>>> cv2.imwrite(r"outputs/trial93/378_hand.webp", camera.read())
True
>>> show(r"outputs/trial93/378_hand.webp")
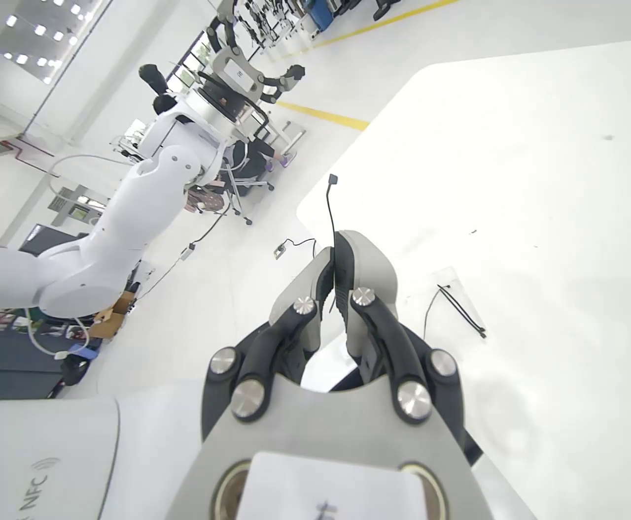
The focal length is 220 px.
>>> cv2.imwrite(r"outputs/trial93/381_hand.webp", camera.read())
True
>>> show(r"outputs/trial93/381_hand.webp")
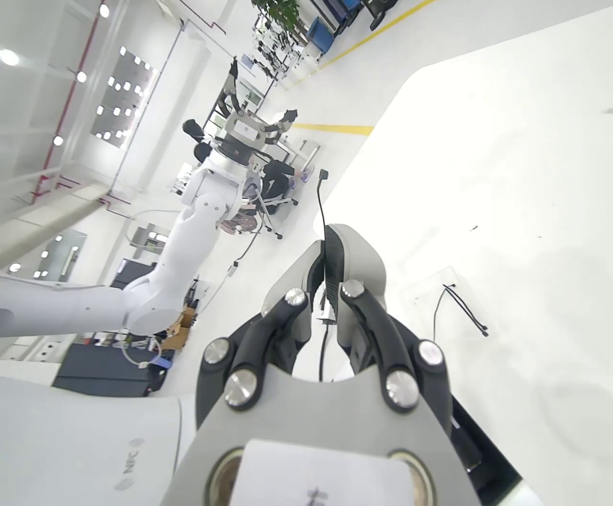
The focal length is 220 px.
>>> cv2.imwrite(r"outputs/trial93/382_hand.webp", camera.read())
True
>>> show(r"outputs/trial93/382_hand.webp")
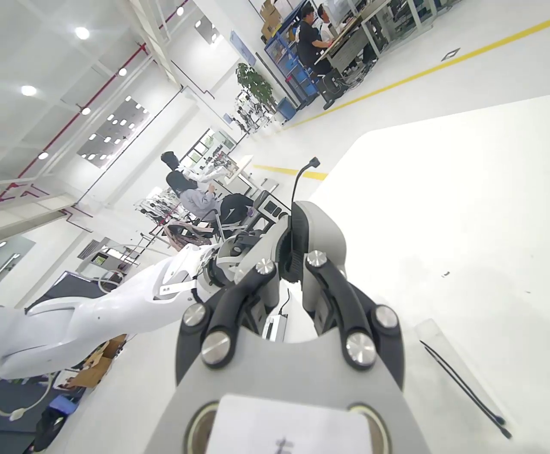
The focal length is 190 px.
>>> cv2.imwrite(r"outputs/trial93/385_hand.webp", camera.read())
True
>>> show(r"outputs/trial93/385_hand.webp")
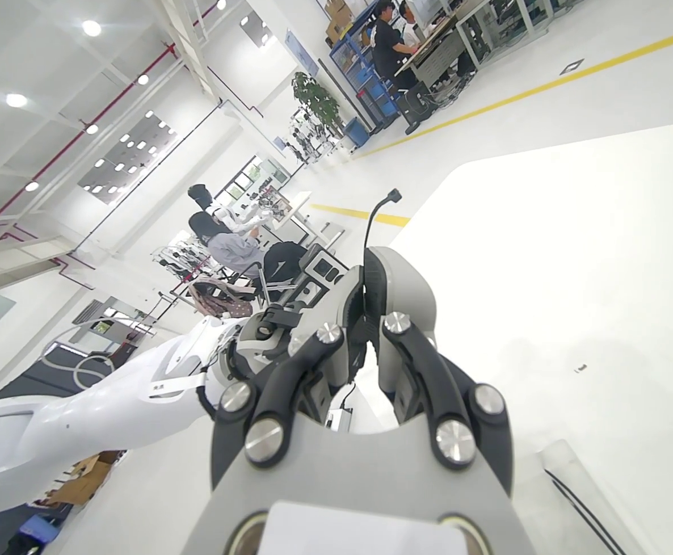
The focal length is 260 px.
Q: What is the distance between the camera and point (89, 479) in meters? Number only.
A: 3.46
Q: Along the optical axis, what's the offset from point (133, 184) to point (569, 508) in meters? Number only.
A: -5.52
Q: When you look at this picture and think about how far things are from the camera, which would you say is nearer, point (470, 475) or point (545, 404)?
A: point (470, 475)
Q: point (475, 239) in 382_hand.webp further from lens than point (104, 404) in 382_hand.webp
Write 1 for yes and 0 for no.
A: 0
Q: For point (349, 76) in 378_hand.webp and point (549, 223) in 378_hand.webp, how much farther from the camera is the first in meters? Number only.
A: 2.38
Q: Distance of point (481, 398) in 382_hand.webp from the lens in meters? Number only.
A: 0.20
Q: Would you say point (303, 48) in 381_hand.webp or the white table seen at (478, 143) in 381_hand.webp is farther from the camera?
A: point (303, 48) in 381_hand.webp
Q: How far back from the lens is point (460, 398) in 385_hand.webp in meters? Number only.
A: 0.06
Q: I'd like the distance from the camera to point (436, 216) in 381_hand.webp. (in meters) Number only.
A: 0.40
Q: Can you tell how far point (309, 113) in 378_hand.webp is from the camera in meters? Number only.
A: 2.87
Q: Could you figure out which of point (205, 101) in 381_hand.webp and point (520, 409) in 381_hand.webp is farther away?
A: point (205, 101) in 381_hand.webp
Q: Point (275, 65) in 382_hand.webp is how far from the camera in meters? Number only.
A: 4.43
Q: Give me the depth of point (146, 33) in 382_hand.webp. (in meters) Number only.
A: 4.39
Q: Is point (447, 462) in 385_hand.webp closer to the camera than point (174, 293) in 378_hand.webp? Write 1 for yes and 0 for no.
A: 1
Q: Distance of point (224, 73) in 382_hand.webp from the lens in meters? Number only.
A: 5.37
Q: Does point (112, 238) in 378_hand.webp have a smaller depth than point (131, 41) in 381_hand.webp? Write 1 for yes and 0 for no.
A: 1
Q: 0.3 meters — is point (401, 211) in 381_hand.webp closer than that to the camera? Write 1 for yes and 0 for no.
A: 0
